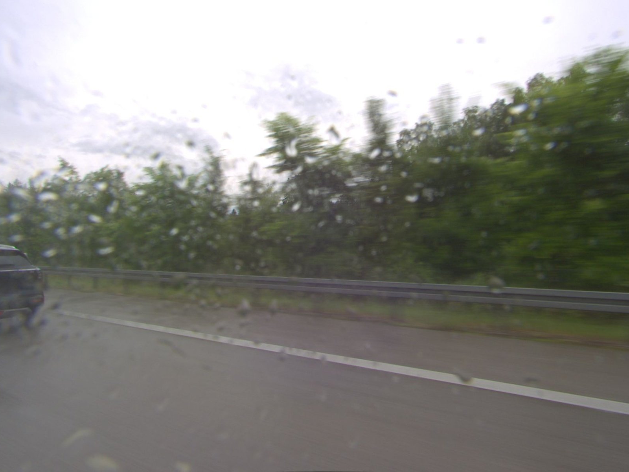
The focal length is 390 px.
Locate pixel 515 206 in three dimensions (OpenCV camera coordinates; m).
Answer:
(4.90, -0.70, 9.31)

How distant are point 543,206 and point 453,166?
2.37 m

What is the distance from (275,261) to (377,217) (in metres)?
3.79

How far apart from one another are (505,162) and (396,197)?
3.22 metres

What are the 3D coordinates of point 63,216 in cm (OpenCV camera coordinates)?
(-1290, -95, 2014)

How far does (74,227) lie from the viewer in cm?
1993

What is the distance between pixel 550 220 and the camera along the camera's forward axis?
29.5 feet

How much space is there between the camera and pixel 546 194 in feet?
31.2

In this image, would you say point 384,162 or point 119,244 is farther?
point 119,244

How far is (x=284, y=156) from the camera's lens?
12.0 metres

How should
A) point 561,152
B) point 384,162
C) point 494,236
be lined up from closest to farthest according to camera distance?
point 561,152
point 494,236
point 384,162

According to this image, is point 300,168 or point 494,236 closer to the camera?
point 494,236

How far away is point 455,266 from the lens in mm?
9976

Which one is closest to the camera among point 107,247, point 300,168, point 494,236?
point 494,236

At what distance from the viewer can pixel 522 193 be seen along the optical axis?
32.0 feet

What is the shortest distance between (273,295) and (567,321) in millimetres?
8544

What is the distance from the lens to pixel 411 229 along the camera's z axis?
34.6ft

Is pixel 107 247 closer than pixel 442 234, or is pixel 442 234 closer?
pixel 442 234

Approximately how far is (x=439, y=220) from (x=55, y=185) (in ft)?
67.0

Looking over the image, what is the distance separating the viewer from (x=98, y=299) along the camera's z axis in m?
6.70

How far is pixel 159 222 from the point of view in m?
16.2

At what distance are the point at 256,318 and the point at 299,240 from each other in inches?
157

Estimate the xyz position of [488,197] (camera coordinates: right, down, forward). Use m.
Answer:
(4.58, -0.96, 10.07)
